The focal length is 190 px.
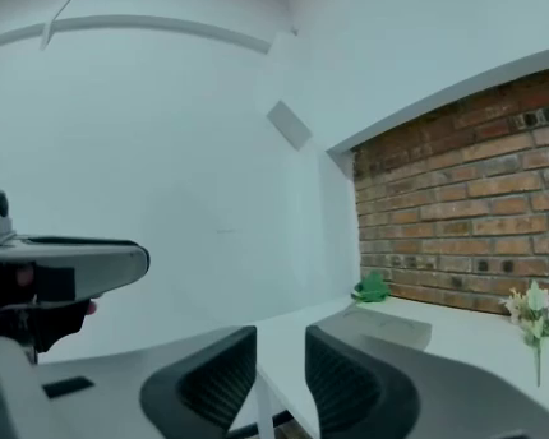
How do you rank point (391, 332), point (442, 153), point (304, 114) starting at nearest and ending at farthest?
point (391, 332) → point (442, 153) → point (304, 114)

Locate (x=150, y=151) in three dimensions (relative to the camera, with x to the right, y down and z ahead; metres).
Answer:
(-0.483, -0.270, 0.661)

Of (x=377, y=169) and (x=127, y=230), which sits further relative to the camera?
(x=377, y=169)

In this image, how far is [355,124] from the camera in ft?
2.25

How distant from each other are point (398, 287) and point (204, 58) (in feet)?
4.59

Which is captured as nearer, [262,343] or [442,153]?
[262,343]

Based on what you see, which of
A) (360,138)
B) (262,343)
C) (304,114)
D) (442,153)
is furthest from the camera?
(304,114)

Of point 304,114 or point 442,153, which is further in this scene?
point 304,114

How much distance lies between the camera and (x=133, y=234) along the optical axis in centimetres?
60.1

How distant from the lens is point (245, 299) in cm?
74.5

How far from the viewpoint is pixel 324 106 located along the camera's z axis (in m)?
0.83

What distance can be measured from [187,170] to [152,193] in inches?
6.25

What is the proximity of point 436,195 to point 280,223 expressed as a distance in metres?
0.63

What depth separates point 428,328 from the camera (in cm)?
31.6

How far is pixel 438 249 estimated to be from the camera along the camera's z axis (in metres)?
0.53

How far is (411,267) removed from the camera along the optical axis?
24.12 inches

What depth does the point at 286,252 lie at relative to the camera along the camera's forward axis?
2.814ft

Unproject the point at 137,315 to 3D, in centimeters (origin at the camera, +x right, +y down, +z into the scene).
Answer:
(-49.5, 33.8, 56.0)

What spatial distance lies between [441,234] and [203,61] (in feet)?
4.20

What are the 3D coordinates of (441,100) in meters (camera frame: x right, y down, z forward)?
(0.512, -0.382, 0.432)

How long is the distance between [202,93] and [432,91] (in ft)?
2.94

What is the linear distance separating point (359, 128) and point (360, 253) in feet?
1.78

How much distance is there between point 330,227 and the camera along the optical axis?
803 millimetres
